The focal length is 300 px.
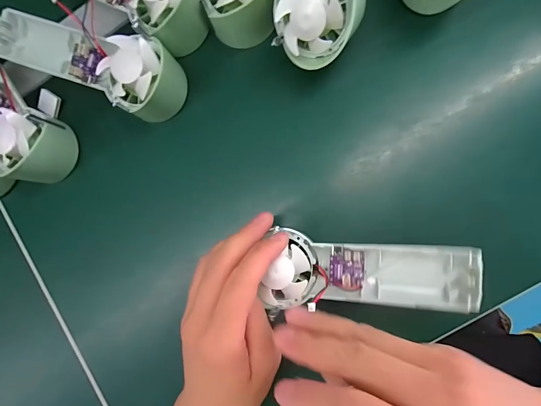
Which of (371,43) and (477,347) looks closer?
(371,43)

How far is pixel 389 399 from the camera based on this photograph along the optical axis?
0.417 ft

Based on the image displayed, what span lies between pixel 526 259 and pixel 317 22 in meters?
0.541

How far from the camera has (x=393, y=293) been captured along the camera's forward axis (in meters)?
0.225

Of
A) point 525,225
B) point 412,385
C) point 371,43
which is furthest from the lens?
point 525,225

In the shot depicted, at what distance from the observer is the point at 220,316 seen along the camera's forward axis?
18.1 cm

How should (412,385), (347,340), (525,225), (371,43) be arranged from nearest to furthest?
(412,385) → (347,340) → (371,43) → (525,225)

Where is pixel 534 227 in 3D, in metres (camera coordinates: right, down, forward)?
(0.431, 0.042, 0.488)

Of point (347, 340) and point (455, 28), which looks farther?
point (455, 28)

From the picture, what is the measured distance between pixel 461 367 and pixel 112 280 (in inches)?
13.39

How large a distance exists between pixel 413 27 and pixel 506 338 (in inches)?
14.29

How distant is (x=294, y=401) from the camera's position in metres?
0.147

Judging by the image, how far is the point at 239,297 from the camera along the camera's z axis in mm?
182

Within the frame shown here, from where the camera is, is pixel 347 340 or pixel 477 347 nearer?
pixel 347 340

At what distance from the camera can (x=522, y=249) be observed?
1.654 feet

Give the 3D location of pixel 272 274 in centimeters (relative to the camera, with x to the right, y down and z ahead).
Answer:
(0.1, 5.2, 21.1)

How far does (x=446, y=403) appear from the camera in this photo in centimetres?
12.0

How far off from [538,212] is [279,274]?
1.647ft

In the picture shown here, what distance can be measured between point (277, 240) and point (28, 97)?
0.266 metres

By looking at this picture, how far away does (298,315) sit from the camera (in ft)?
0.620

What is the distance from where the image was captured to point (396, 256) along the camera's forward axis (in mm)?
230

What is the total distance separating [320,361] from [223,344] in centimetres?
6.0

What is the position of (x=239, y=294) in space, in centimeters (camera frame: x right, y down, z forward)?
(-2.0, 5.8, 18.3)
